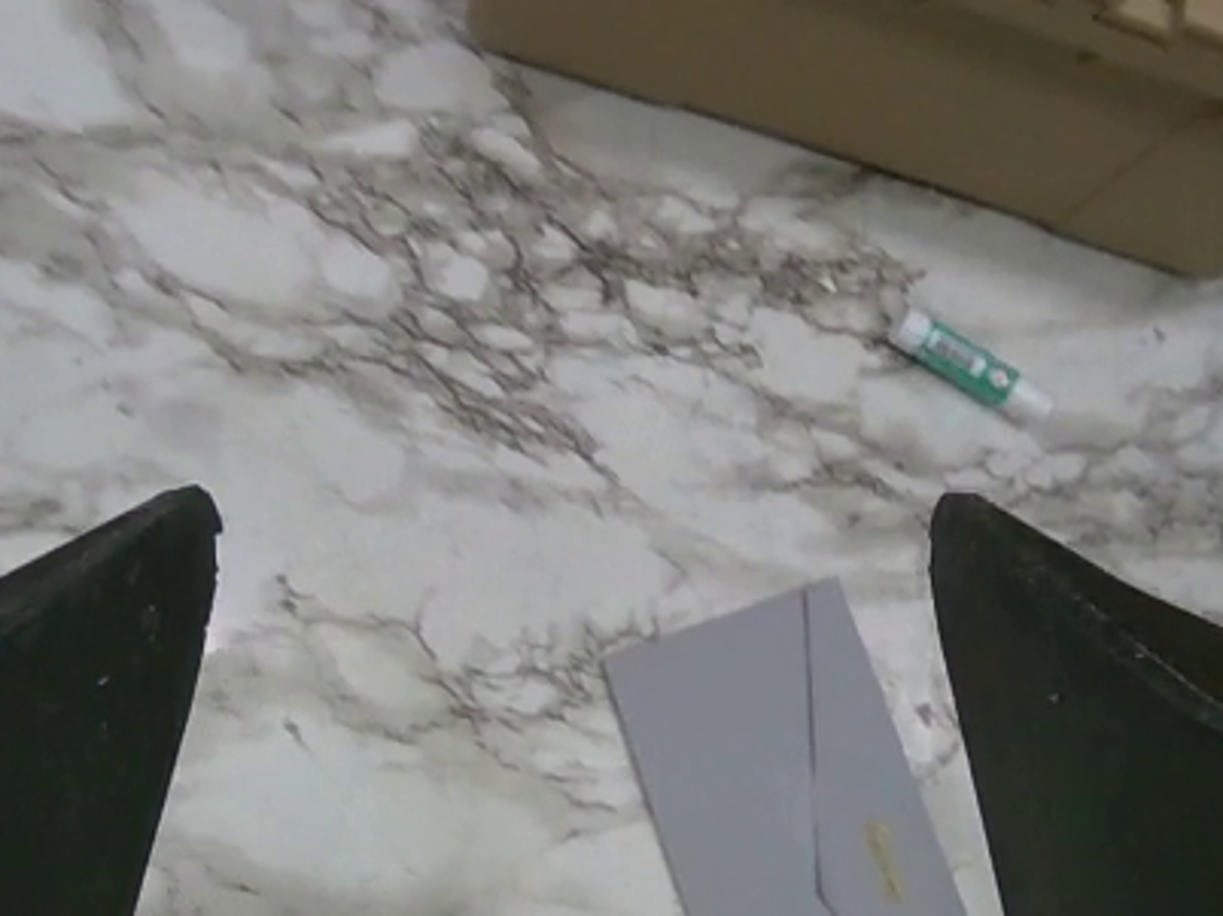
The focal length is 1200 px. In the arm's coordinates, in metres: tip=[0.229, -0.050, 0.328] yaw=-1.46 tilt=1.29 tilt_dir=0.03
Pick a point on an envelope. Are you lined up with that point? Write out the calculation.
Envelope: at (804, 856)
Where the gripper would land if it went straight down: (364, 754)
Error right in the image ≈ 0.170 m
Error up in the image ≈ -0.033 m
Image right, in the arm's axes = (cos(yaw), sin(yaw)) = (cos(-1.46), sin(-1.46)) = (0.111, -0.994)
Image up, in the arm's axes = (-sin(yaw), cos(yaw)) = (0.994, 0.111)
Move = error right · image right + error up · image up = 0.170 · (0.111, -0.994) + (-0.033) · (0.994, 0.111) = (-0.014, -0.173) m
New position = tip + move = (0.229, -0.050) + (-0.014, -0.173) = (0.215, -0.223) m
Distance to move = √((-0.014)² + (-0.173)²) = 0.174 m
Lined up (within 0.02 m)? 0.174 ≥ 0.02, so no
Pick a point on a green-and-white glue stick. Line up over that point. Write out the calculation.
Green-and-white glue stick: at (938, 348)
Where the gripper would land if it went straight down: (364, 754)
Error right in the image ≈ 0.246 m
Error up in the image ≈ 0.188 m
Image right, in the arm's axes = (cos(yaw), sin(yaw)) = (cos(-1.46), sin(-1.46)) = (0.111, -0.994)
Image up, in the arm's axes = (-sin(yaw), cos(yaw)) = (0.994, 0.111)
Move = error right · image right + error up · image up = 0.246 · (0.111, -0.994) + 0.188 · (0.994, 0.111) = (0.214, -0.224) m
New position = tip + move = (0.229, -0.050) + (0.214, -0.224) = (0.443, -0.274) m
Distance to move = √(0.214² + (-0.224)²) = 0.310 m
Lined up to begin with (within 0.02 m)? 0.310 ≥ 0.02, so no
